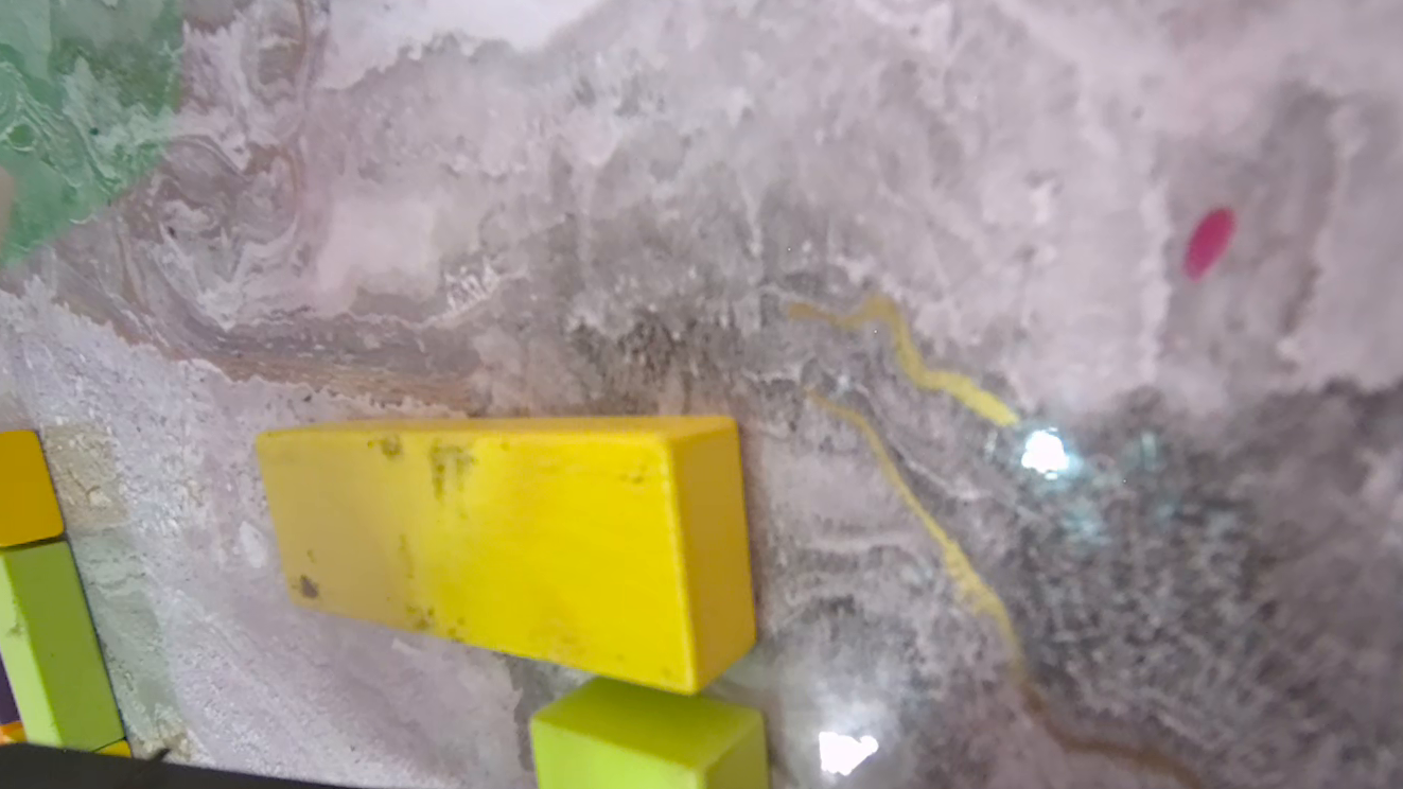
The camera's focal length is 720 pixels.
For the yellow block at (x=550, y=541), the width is 29 mm.
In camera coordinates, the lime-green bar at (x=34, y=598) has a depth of 208 mm.
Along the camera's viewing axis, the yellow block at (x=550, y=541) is 88 mm out.
